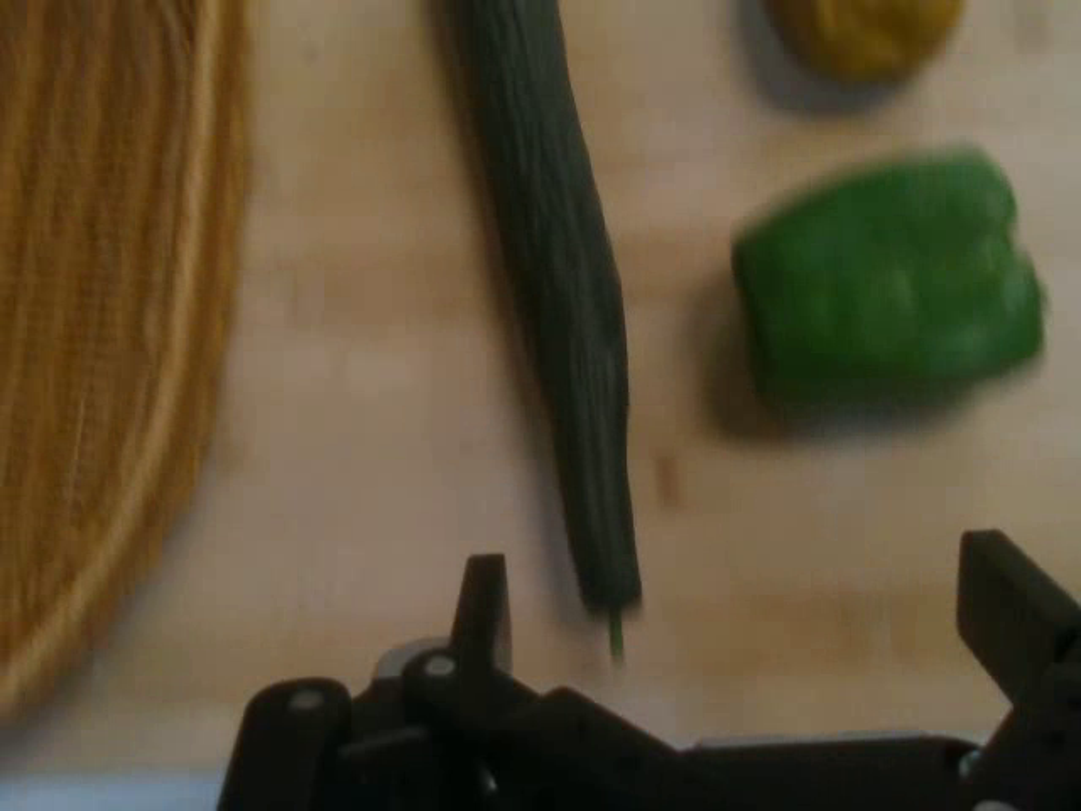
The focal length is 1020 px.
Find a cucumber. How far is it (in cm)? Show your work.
Location: (558, 321)
Edges: (518, 331), (622, 308)
Span in the image = sqrt((622 - 518)^2 + (331 - 308)^2) = 107 px
Actual span: about 3.6 cm
Depth = focal length * actual span / span in the image = 1020 * 3.6 / 107 = 34.3 cm
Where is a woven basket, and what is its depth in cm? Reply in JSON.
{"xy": [102, 338], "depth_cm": 34.7}
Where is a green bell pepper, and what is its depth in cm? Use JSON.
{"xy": [887, 279], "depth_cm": 28.4}
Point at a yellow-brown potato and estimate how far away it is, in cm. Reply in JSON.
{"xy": [865, 31], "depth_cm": 32.3}
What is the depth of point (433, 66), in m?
0.368
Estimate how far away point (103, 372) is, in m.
0.345
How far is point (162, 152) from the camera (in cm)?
35.8
